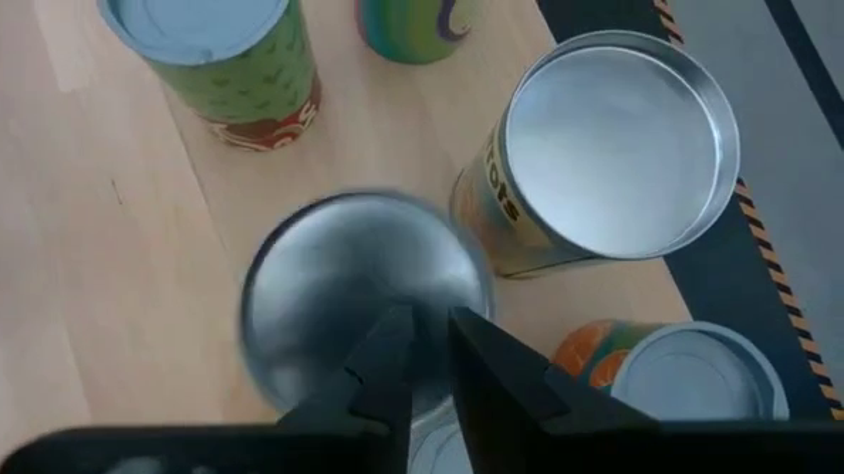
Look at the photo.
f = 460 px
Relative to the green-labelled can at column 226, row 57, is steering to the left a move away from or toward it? Toward
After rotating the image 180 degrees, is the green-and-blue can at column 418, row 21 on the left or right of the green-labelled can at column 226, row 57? Left
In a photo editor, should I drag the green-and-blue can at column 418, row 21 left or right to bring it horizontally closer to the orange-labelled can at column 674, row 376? Right
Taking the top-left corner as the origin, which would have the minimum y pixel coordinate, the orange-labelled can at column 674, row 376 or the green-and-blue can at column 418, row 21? The green-and-blue can
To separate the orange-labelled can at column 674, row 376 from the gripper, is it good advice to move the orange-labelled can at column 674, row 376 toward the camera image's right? Yes
